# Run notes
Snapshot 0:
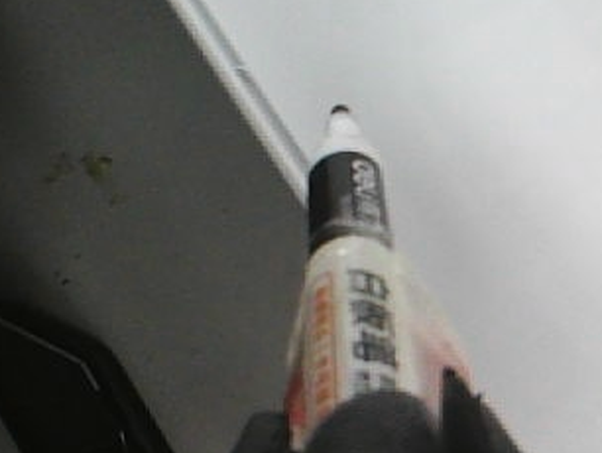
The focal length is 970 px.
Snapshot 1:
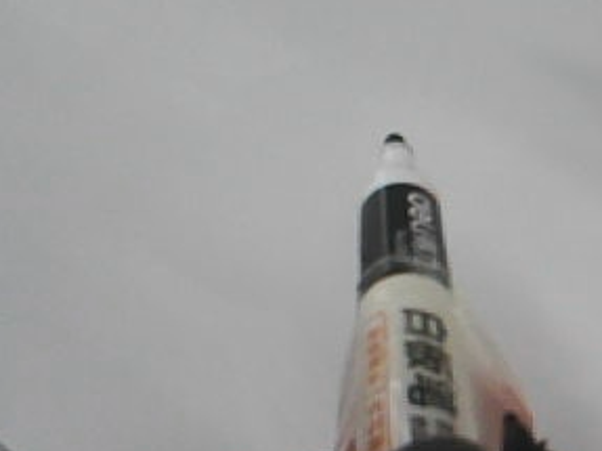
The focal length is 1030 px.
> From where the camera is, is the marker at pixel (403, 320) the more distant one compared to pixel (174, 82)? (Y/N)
N.
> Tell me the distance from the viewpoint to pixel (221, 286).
38 cm.
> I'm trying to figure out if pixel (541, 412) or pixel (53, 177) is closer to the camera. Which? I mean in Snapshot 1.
Pixel (541, 412).
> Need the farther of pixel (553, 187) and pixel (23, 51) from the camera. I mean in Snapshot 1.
Pixel (23, 51).
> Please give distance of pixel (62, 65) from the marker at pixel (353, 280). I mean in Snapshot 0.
111 cm.
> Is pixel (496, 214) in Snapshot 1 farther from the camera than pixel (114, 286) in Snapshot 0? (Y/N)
N.
